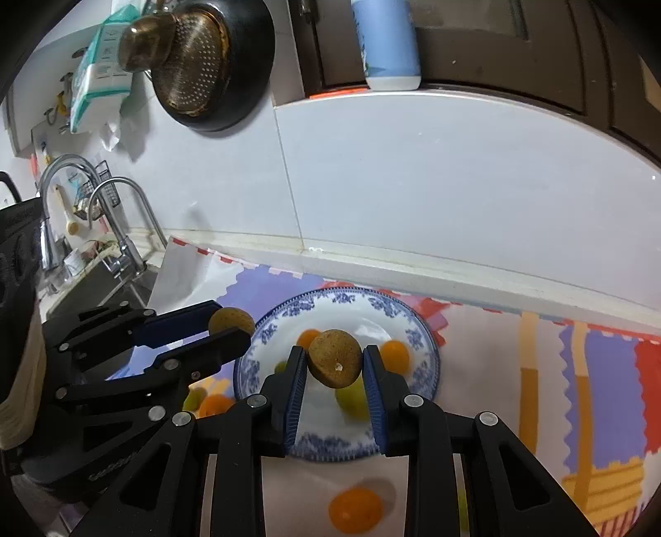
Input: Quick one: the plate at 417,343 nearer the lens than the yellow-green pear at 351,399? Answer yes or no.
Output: No.
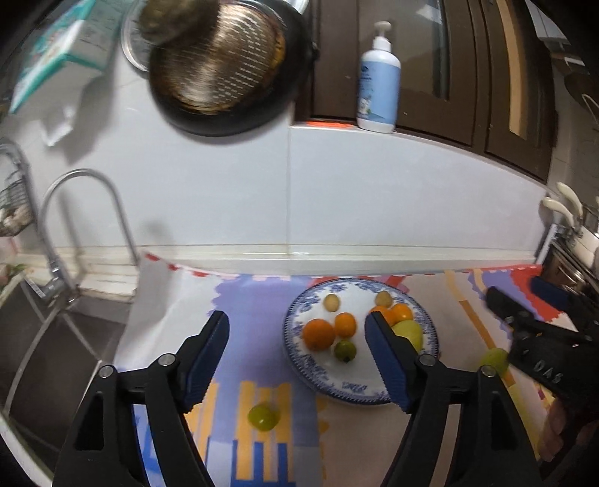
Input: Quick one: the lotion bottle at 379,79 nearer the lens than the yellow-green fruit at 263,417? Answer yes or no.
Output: No.
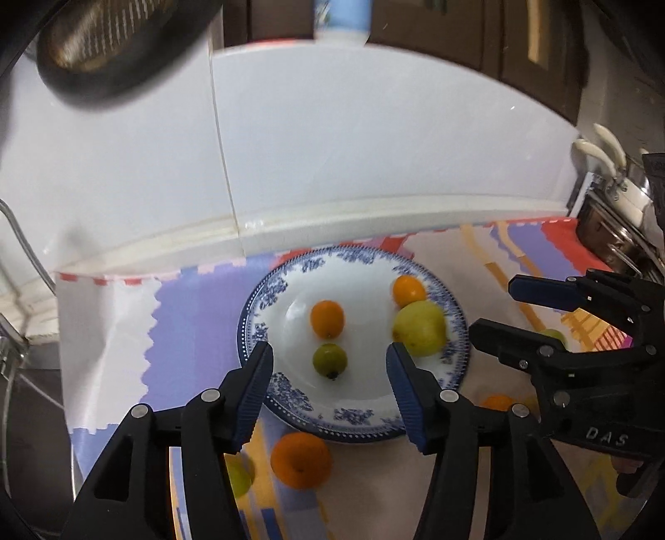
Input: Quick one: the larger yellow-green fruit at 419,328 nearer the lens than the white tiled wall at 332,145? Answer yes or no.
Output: Yes.
